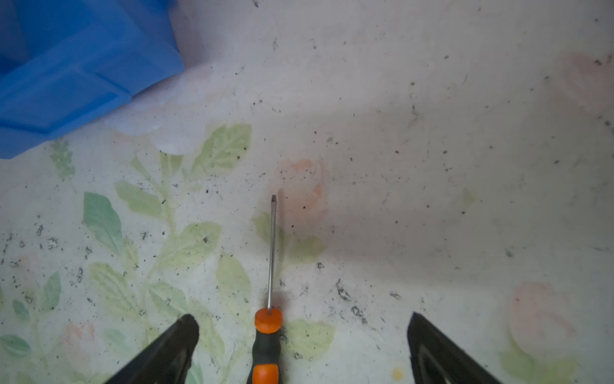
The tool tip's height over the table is 2.1 in.
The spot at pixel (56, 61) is 2.2 in above the table.
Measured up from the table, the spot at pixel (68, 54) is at 2.2 in.
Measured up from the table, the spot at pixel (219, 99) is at 0.0 in.
